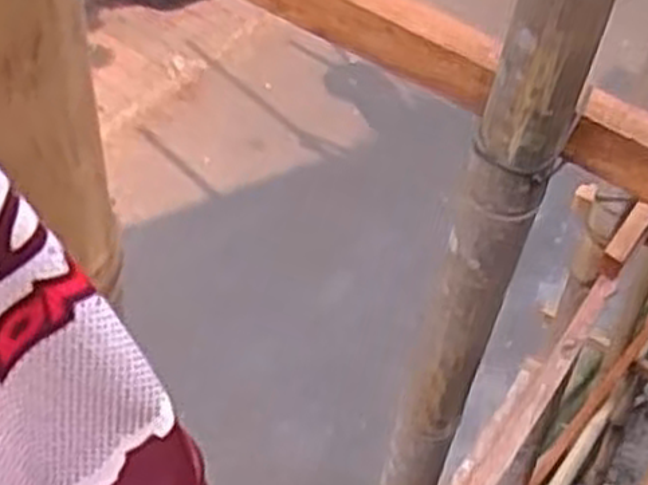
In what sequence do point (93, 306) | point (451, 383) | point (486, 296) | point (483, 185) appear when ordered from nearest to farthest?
point (93, 306)
point (483, 185)
point (486, 296)
point (451, 383)

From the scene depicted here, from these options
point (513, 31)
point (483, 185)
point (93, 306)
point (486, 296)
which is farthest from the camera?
point (486, 296)

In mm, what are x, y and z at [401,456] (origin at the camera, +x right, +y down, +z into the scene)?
(93, 253, 1208)

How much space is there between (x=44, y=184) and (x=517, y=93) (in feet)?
1.757

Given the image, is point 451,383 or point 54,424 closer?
point 54,424

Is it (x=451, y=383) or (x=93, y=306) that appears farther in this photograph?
(x=451, y=383)

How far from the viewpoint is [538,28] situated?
71.2 centimetres

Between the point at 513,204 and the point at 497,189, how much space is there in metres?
0.018

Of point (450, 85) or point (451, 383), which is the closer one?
point (450, 85)

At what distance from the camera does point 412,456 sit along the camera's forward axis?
3.933 feet

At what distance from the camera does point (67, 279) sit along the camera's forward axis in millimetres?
275

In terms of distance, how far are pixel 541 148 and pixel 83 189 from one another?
541 mm

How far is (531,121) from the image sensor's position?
0.768 m

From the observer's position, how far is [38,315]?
0.277m

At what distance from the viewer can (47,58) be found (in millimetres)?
256

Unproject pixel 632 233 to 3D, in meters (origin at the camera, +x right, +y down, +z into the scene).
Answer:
(0.577, -0.016, 1.874)

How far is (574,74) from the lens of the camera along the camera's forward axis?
28.30 inches

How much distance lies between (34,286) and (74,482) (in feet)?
0.217

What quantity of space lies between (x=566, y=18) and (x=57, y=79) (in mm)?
500

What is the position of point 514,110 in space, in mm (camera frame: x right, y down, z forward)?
(146, -101, 774)

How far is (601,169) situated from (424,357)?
0.307 m

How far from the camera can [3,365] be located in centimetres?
27.9

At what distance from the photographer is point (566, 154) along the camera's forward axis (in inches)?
33.31
